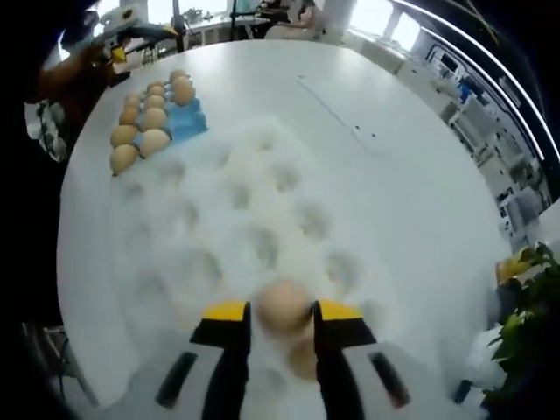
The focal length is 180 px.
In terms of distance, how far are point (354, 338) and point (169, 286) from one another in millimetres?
142

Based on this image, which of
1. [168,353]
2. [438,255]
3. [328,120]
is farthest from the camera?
[328,120]

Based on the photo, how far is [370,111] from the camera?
312mm

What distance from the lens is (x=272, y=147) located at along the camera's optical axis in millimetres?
189

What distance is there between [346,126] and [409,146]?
15.2 centimetres

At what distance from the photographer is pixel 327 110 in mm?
280

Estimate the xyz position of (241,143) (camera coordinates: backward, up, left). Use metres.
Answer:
(-0.184, 0.077, 0.043)

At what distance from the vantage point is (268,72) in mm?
329

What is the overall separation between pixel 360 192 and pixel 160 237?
224mm

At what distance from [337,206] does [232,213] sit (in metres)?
0.103

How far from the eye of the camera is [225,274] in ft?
0.426

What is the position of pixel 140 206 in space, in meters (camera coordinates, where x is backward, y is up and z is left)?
(-0.143, 0.009, 0.141)

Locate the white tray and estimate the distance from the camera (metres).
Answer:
(254, 228), 0.148 metres

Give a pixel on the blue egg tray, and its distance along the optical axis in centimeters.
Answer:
(186,121), 20.0 centimeters

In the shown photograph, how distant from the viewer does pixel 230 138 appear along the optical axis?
18.5cm

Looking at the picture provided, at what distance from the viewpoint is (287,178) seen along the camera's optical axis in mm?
175

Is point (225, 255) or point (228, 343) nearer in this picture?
point (228, 343)

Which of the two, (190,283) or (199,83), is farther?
(199,83)

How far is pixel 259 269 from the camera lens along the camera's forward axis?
0.136m
